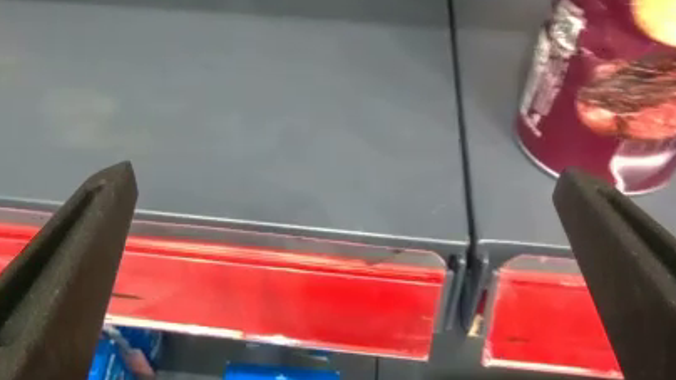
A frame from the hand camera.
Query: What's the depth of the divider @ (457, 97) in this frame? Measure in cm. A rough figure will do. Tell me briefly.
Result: The range from the camera to the divider @ (457, 97) is 24 cm.
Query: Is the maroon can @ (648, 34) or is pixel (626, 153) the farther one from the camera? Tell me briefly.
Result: Of the maroon can @ (648, 34) and pixel (626, 153), the camera is farther from pixel (626, 153).
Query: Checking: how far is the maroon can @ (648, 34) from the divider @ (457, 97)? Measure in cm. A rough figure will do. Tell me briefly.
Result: The actual distance between the maroon can @ (648, 34) and the divider @ (457, 97) is close to 9 cm.
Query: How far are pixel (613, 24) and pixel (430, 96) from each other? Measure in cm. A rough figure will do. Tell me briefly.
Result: Pixel (613, 24) and pixel (430, 96) sit about 8 cm from each other.
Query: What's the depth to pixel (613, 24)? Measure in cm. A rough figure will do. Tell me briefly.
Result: Looking through the camera, pixel (613, 24) is about 16 cm away.
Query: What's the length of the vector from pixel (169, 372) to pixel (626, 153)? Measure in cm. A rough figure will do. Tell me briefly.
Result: The direct distance between pixel (169, 372) and pixel (626, 153) works out to 48 cm.
